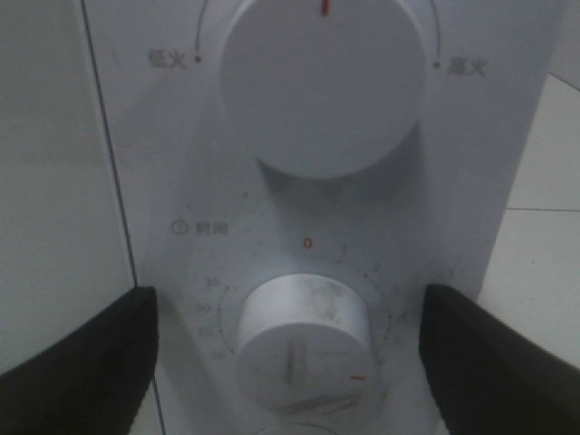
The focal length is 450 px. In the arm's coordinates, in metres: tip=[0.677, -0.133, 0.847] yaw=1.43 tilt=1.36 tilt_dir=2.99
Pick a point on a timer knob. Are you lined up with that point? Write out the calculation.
Timer knob: at (303, 334)
Going straight down, the gripper lands at: (290, 316)
Gap right in the picture ≈ 0.003 m
Gap up in the picture ≈ -0.008 m
Picture right, in the arm's axes = (cos(yaw), sin(yaw)) = (cos(1.43), sin(1.43)) = (0.140, 0.990)
Picture up, in the arm's axes = (-sin(yaw), cos(yaw)) = (-0.990, 0.140)
Move = gap right · picture right + gap up · picture up = 0.003 · (0.140, 0.990) + (-0.008) · (-0.990, 0.140) = (0.008, 0.002) m
Target = tip + move = (0.677, -0.133) + (0.008, 0.002) = (0.685, -0.131) m
Length of the move = √(0.008² + 0.002²) = 0.008 m
Lined up (within 0.02 m)? 0.008 < 0.02, so yes
